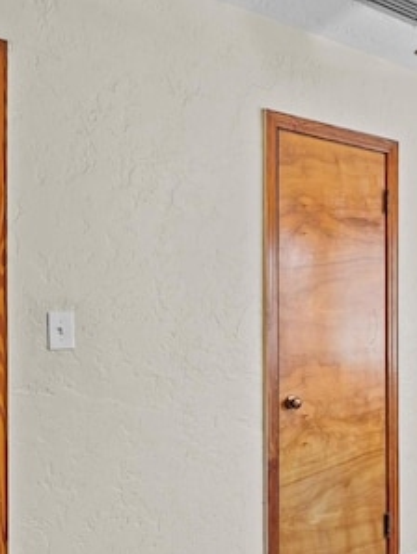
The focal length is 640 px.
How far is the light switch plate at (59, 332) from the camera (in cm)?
218.4
